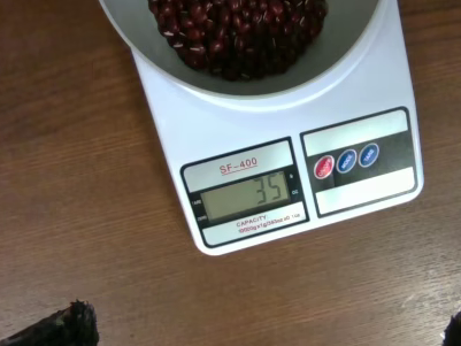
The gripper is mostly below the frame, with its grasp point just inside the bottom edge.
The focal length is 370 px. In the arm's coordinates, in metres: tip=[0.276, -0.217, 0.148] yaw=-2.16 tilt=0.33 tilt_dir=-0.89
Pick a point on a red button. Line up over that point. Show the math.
Red button: pixel (324, 167)
Where the gripper would land: (253, 220)
Offset right in the picture ≈ 0.044 m
Offset up in the picture ≈ 0.034 m
Picture right, in the arm's axes = (cos(yaw), sin(yaw)) = (cos(-2.16), sin(-2.16)) = (-0.556, -0.831)
Picture up, in the arm's axes = (-sin(yaw), cos(yaw)) = (0.831, -0.556)
Move = offset right × picture right + offset up × picture up = 0.044 × (-0.556, -0.831) + 0.034 × (0.831, -0.556) = (0.004, -0.055) m
Target = tip + move = (0.276, -0.217) + (0.004, -0.055) = (0.280, -0.272) m
Distance to move = √(0.004² + (-0.055)²) = 0.055 m
Lined up to begin with (within 0.02 m)? 0.055 ≥ 0.02, so no
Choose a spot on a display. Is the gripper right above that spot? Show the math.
Display: pixel (258, 192)
Where the gripper would land: (253, 220)
Offset right in the picture ≈ 0.002 m
Offset up in the picture ≈ 0.018 m
Picture right, in the arm's axes = (cos(yaw), sin(yaw)) = (cos(-2.16), sin(-2.16)) = (-0.556, -0.831)
Picture up, in the arm's axes = (-sin(yaw), cos(yaw)) = (0.831, -0.556)
Move = offset right × picture right + offset up × picture up = 0.002 × (-0.556, -0.831) + 0.018 × (0.831, -0.556) = (0.014, -0.012) m
Target = tip + move = (0.276, -0.217) + (0.014, -0.012) = (0.290, -0.229) m
Distance to move = √(0.014² + (-0.012)²) = 0.018 m
Lined up (within 0.02 m)? 0.018 < 0.02, so yes
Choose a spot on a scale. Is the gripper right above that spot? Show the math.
Scale: pixel (293, 161)
Where the gripper would land: (253, 220)
Offset right in the picture ≈ 0.024 m
Offset up in the picture ≈ 0.038 m
Picture right, in the arm's axes = (cos(yaw), sin(yaw)) = (cos(-2.16), sin(-2.16)) = (-0.556, -0.831)
Picture up, in the arm's axes = (-sin(yaw), cos(yaw)) = (0.831, -0.556)
Move = offset right × picture right + offset up × picture up = 0.024 × (-0.556, -0.831) + 0.038 × (0.831, -0.556) = (0.018, -0.041) m
Target = tip + move = (0.276, -0.217) + (0.018, -0.041) = (0.294, -0.258) m
Distance to move = √(0.018² + (-0.041)²) = 0.045 m
Lined up (within 0.02 m)? 0.045 ≥ 0.02, so no
